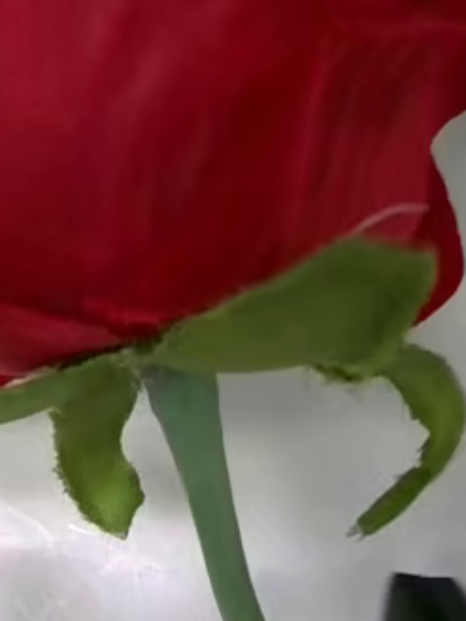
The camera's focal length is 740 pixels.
range to the surface at <323, 435> = 128 mm
depth of the surface at <310, 589> = 133 mm
real distance the surface at <323, 435> to the surface at <423, 548> = 25 mm
the surface at <423, 548> camera range = 131 mm
depth of the surface at <142, 586> = 133 mm
point-to-point distance the surface at <93, 555>–the surface at <142, 586> = 10 mm
estimated 3D distance, the surface at <270, 610> to the surface at <99, 555> = 31 mm
